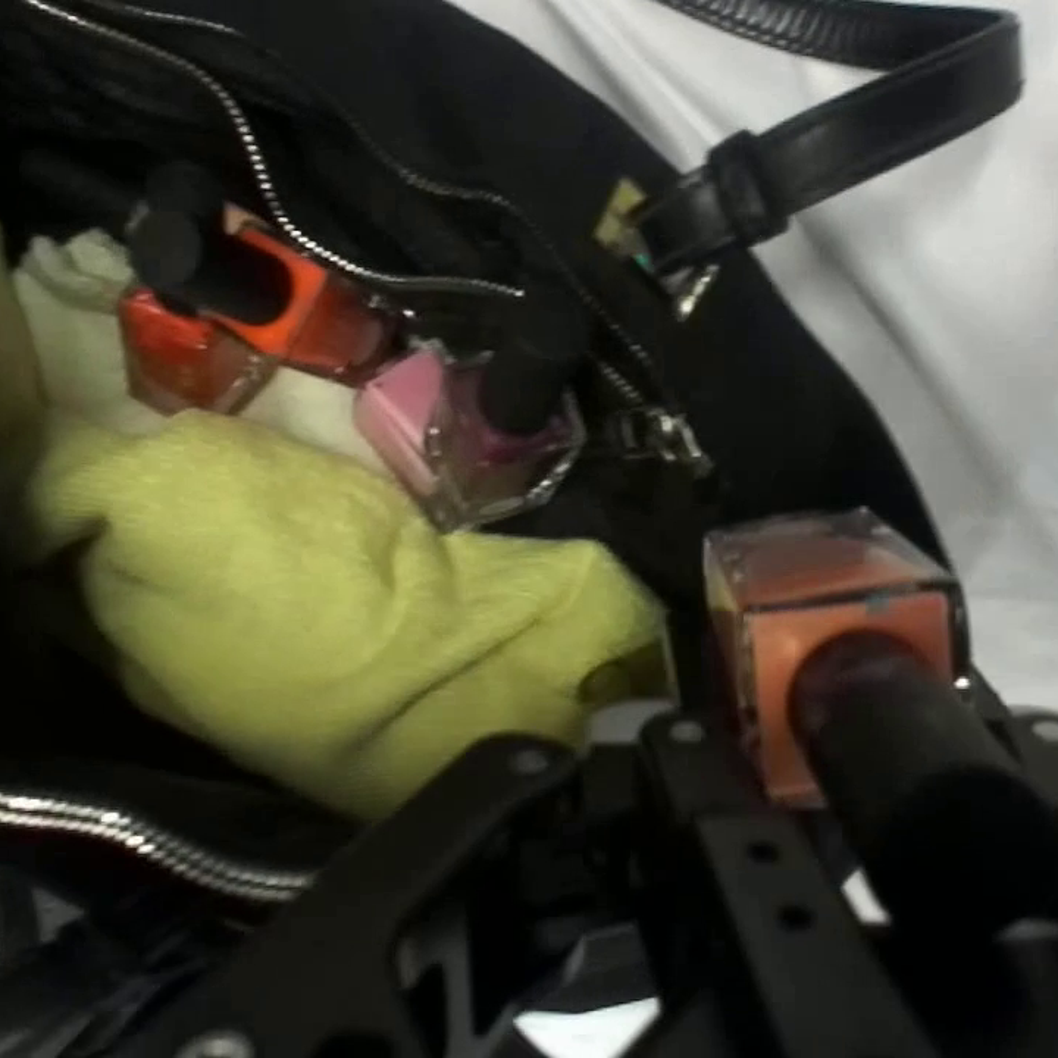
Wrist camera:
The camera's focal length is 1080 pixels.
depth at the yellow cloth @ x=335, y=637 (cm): 27.0
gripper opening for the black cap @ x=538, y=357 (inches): 0.7
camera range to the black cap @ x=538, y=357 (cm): 23.6
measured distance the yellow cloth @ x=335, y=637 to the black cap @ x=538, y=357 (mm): 90
